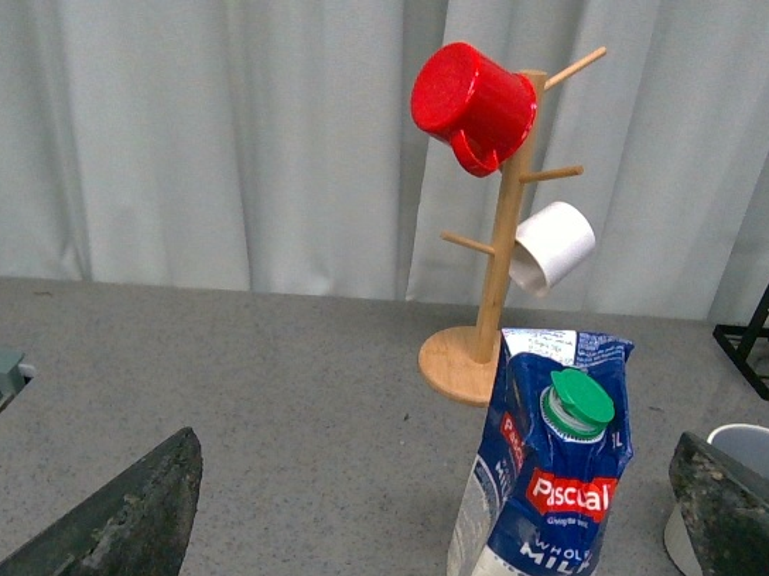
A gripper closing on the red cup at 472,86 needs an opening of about 3.6 inches.
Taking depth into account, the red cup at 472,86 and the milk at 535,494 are 10.9 inches apart.
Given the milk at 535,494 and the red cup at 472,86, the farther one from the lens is the red cup.
